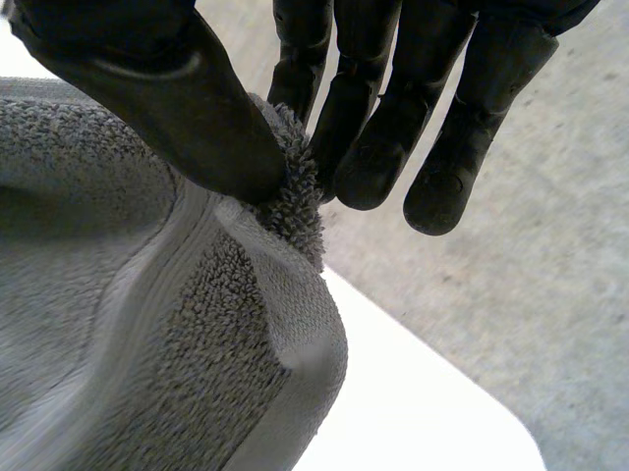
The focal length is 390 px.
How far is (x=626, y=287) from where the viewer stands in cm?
52.1

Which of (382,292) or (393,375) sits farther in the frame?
(382,292)

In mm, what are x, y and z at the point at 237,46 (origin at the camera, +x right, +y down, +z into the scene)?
(-122, -309, 640)

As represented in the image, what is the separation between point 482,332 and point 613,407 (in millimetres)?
203

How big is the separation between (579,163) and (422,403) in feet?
1.244

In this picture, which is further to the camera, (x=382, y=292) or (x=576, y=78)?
(x=382, y=292)

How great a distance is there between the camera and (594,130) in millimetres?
503

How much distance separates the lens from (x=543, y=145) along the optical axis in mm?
524

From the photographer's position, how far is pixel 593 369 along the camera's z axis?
0.552m

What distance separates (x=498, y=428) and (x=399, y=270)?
257mm

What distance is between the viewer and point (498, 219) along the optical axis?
0.558m

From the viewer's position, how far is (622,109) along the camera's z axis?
490mm

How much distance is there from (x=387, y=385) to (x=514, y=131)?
381mm

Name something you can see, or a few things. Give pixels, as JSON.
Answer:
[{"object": "grey towel", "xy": [119, 325]}]

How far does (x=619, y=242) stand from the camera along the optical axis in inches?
20.26

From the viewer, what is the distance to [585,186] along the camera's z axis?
0.517 m

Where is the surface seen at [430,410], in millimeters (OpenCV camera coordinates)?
(146, 217, 467)
